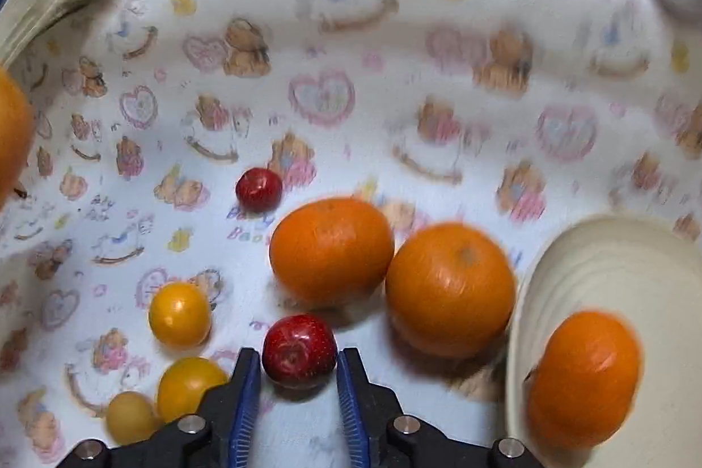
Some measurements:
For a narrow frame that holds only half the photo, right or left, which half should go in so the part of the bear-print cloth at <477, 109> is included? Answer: Right
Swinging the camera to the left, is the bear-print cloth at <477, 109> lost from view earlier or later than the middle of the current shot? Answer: Earlier
